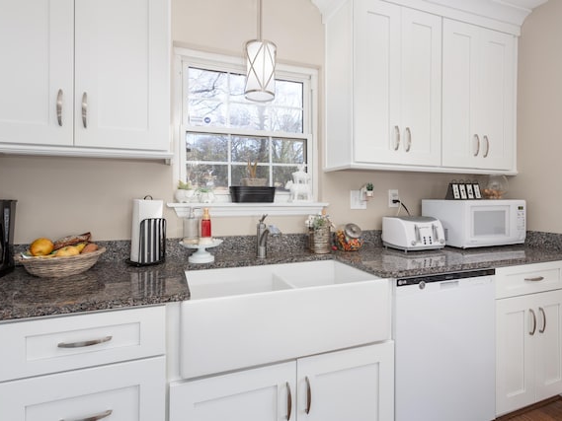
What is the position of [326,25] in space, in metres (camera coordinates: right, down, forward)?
(0.30, -1.21, 2.11)

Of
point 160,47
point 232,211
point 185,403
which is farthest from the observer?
point 232,211

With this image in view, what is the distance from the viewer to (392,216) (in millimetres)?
2320

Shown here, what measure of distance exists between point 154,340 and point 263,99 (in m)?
1.22

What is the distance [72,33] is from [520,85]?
2743 millimetres

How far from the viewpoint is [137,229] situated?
5.35 feet

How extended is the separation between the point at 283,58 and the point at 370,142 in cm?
77

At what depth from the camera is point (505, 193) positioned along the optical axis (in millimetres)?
2427

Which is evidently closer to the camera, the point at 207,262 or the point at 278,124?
the point at 207,262

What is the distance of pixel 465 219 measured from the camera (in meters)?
2.02

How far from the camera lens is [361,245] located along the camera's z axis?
2.11 metres

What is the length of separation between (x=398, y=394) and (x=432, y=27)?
2097 mm

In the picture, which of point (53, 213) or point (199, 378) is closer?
point (199, 378)

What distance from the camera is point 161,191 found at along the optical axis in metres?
1.83

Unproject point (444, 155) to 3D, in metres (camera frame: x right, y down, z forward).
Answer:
(1.06, -0.36, 2.08)

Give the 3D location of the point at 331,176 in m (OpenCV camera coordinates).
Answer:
(0.34, -0.23, 2.18)

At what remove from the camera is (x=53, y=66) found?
1.34m

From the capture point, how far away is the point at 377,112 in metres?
1.90

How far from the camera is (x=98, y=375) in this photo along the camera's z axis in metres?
1.06

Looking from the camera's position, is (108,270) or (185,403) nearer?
(185,403)

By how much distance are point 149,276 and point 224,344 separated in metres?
0.47

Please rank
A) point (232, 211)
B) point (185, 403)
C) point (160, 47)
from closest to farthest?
1. point (185, 403)
2. point (160, 47)
3. point (232, 211)

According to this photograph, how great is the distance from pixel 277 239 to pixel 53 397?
1.29 metres
